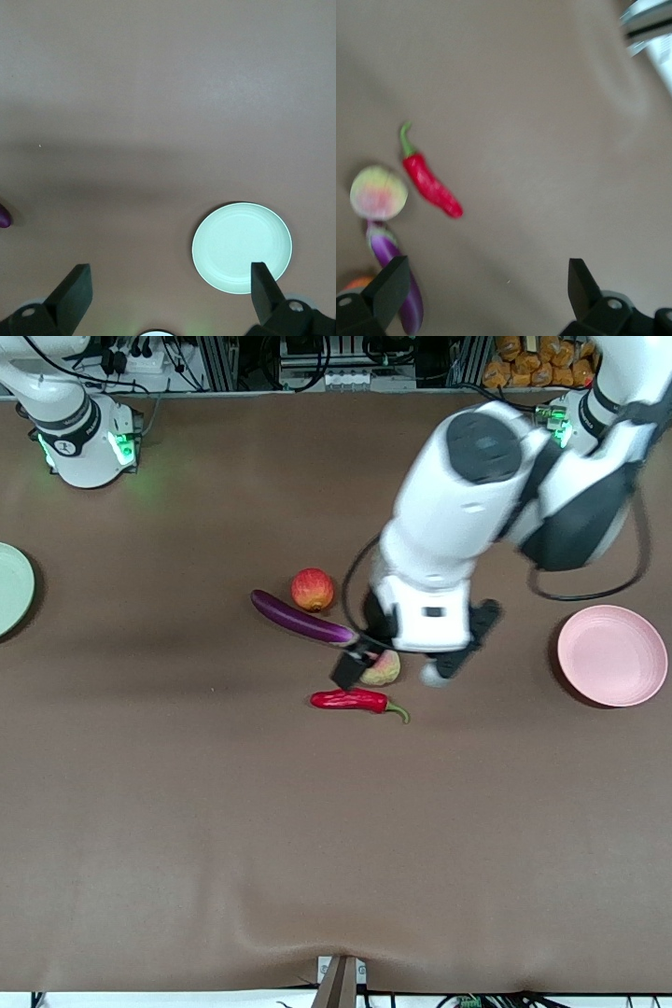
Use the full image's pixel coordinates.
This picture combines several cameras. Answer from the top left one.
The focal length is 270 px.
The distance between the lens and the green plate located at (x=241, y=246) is 24 inches.
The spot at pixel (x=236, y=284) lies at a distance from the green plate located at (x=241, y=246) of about 4 inches.
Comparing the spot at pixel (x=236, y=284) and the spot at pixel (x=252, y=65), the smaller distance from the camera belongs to the spot at pixel (x=252, y=65).
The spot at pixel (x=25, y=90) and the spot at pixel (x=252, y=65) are 19 inches apart.
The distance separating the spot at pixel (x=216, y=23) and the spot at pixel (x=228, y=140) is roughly 9 inches.
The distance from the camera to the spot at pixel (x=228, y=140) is 23 inches.
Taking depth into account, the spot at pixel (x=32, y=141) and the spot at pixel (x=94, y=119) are 6 inches apart.
